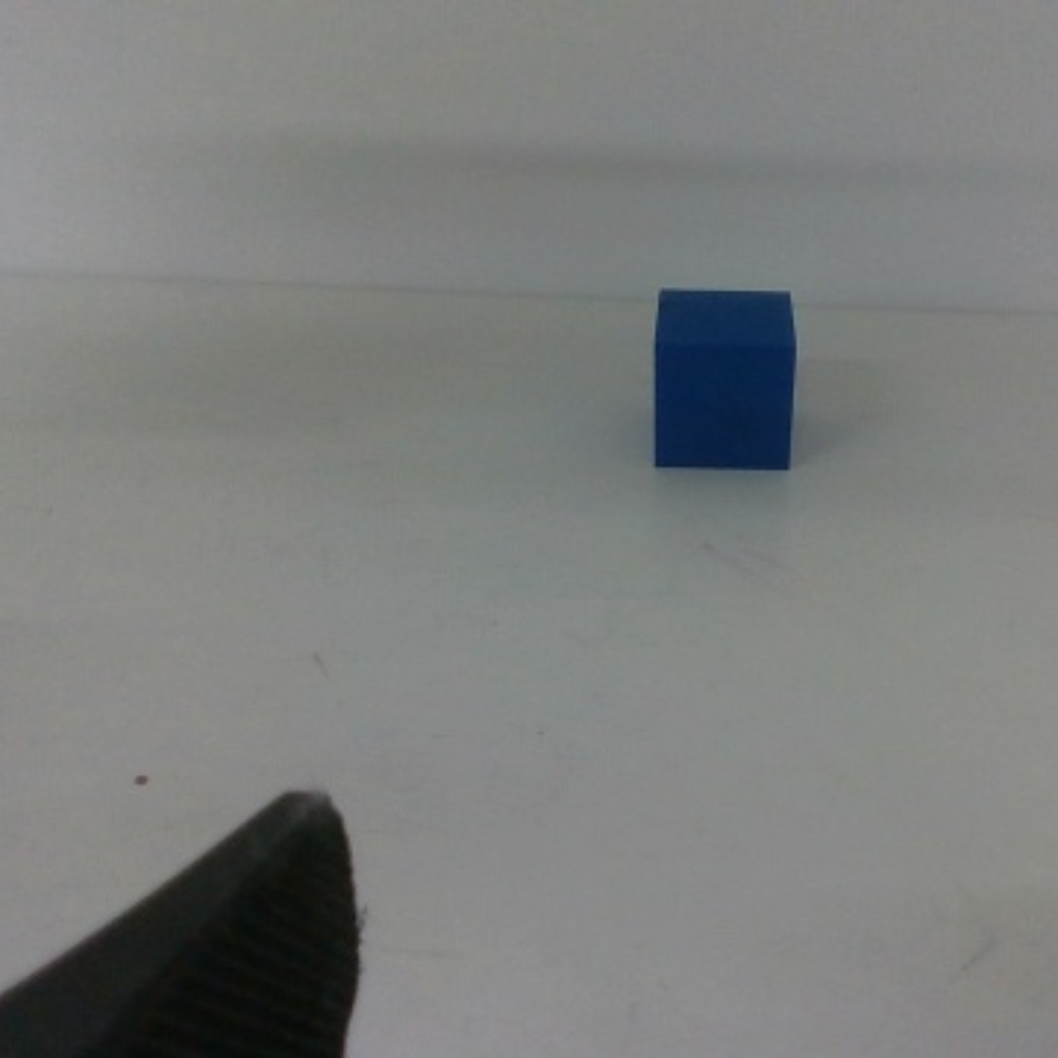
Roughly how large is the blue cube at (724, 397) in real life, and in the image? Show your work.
Real span: about 6.7 cm
Edges: (724, 292), (724, 468)
Span in the image = 468 - 292 = 176 px
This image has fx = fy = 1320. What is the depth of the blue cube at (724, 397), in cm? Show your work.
Depth = focal length * real span / span in the image = 1320 * 6.7 / 176 = 50.2 cm
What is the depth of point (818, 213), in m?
0.620
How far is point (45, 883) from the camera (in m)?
0.315
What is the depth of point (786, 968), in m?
0.297
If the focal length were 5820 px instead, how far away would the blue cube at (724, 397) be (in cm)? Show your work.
Depth = focal length * real span / span in the image = 5820 * 6.7 / 176 = 221.6 cm
